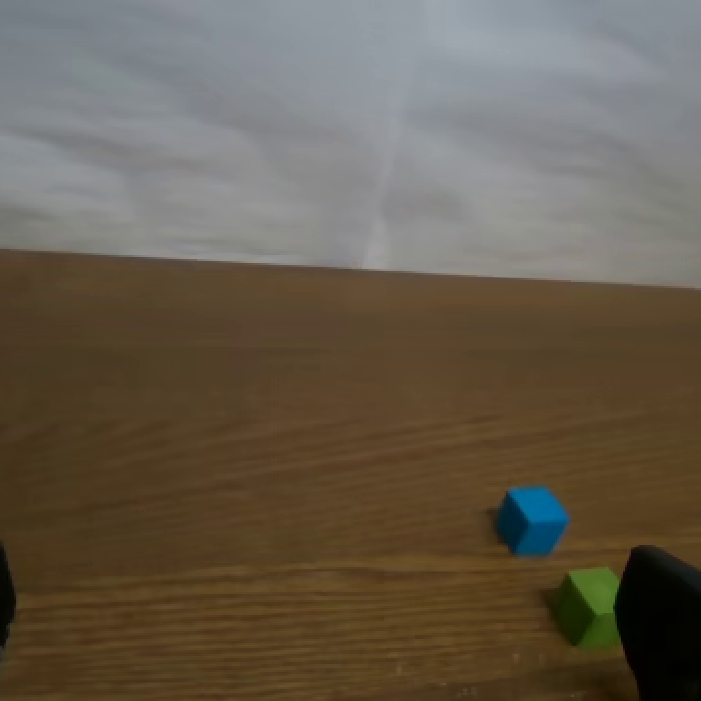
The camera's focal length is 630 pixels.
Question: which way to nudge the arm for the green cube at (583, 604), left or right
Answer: right

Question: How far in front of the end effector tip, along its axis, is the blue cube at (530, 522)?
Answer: 20.6 centimeters

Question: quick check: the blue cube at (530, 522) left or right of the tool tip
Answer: right

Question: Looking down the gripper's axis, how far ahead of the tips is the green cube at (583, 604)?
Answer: 15.9 centimeters

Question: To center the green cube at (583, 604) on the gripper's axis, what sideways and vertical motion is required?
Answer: right 12.6 centimeters, down 17.6 centimeters

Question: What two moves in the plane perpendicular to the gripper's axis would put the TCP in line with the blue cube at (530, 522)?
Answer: right 11.0 centimeters, down 16.6 centimeters

